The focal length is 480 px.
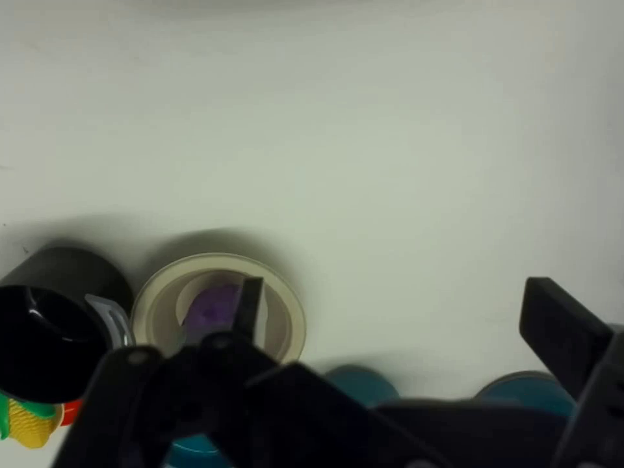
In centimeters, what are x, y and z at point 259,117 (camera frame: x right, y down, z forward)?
(-4.4, -9.8, 39.8)

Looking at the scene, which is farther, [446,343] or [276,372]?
[446,343]

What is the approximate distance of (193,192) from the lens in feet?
1.368

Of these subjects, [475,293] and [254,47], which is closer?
[254,47]

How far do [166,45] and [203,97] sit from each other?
0.047 metres

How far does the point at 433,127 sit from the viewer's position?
0.416 metres

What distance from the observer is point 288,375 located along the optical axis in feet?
0.312

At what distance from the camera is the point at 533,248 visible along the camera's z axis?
0.473 meters

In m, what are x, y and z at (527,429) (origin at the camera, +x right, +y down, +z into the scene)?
(0.040, 0.036, 0.090)

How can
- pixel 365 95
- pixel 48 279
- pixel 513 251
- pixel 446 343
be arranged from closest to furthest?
pixel 48 279 < pixel 365 95 < pixel 513 251 < pixel 446 343

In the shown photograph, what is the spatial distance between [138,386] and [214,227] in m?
0.340

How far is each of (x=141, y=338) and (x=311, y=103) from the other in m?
0.252

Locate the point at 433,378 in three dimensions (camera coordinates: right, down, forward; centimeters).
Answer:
(13.1, 15.7, 52.2)

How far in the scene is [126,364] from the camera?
10.3cm

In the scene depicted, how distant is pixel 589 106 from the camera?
42.3cm

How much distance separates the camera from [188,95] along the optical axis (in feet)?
1.263

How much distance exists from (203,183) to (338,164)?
119mm

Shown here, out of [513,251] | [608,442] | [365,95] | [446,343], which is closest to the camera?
[608,442]

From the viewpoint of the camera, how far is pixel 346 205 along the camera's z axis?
437mm

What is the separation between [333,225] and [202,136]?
0.142 m

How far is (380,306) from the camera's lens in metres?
0.482

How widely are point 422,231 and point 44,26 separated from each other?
1.173ft

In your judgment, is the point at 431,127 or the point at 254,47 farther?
the point at 431,127
